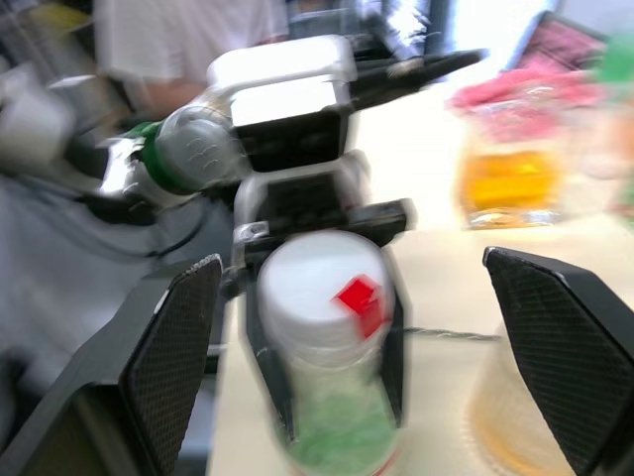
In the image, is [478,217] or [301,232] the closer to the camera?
[301,232]

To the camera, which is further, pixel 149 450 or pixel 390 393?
pixel 390 393

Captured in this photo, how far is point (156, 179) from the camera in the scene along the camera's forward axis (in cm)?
30.6

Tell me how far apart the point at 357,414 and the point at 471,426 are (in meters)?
0.15

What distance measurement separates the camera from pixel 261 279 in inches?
4.73

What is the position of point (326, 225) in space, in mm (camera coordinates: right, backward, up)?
(4, -161, 4)

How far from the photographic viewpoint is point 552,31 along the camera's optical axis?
78.3 centimetres

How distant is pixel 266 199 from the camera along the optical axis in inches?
6.78

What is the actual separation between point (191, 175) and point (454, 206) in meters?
0.29

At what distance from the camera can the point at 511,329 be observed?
8.9cm

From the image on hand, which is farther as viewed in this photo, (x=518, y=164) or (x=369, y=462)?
(x=518, y=164)

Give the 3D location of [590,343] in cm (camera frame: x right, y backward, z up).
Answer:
(4.6, -6.5, -1.8)

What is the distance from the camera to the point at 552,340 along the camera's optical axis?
0.245 feet

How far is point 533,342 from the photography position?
80 millimetres

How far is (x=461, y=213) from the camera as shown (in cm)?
42.9

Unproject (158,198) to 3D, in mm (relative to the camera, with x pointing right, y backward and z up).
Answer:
(-133, -323, 30)

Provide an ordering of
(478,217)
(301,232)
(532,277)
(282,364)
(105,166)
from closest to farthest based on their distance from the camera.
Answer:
(532,277)
(282,364)
(301,232)
(105,166)
(478,217)

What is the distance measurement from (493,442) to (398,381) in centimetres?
13.1

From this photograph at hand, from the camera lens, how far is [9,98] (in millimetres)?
261

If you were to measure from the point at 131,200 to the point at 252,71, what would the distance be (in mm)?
239

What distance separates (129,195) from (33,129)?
8.0cm

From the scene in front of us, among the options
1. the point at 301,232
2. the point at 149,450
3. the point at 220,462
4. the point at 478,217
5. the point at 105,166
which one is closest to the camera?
the point at 149,450

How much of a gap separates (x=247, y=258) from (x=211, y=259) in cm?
6.4
